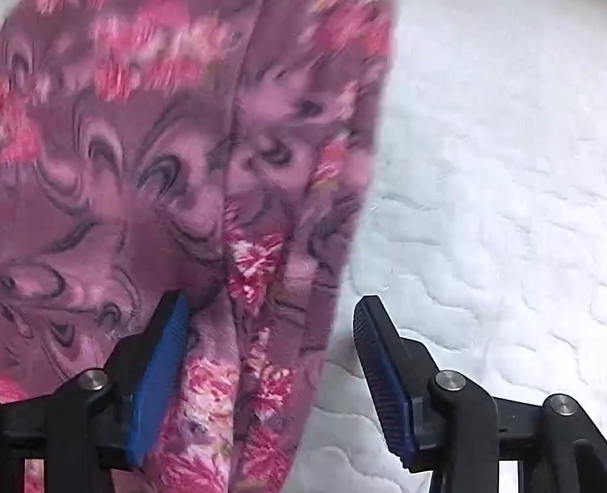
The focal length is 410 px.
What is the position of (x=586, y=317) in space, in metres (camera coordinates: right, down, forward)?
(0.128, 0.036, 0.150)

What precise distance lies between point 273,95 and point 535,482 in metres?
0.148

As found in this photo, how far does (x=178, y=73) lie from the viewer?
145 millimetres

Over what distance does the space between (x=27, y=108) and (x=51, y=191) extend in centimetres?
4.3

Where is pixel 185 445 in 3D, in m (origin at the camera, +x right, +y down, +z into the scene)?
(-0.033, 0.060, 0.108)

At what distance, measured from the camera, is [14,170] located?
124 millimetres

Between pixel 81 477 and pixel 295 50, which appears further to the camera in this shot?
pixel 295 50

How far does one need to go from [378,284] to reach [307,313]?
0.041m

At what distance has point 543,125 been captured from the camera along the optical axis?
0.595ft

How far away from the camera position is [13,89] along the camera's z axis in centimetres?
13.3

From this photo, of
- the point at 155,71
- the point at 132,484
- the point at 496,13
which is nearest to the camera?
the point at 132,484

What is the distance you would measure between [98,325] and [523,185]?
0.603 ft

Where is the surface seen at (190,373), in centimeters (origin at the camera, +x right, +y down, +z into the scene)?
(-3.3, 3.9, 11.5)

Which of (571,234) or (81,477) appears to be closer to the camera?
(81,477)

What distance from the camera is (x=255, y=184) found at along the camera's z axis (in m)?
0.135

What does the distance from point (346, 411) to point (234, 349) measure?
0.049m

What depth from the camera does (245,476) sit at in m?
0.113

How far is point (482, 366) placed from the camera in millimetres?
147

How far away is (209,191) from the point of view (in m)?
0.130

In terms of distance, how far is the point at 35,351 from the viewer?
0.374 feet

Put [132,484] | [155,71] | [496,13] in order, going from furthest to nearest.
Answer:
[496,13] > [155,71] > [132,484]

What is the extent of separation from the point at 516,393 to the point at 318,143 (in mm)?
128

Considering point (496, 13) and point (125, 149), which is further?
point (496, 13)
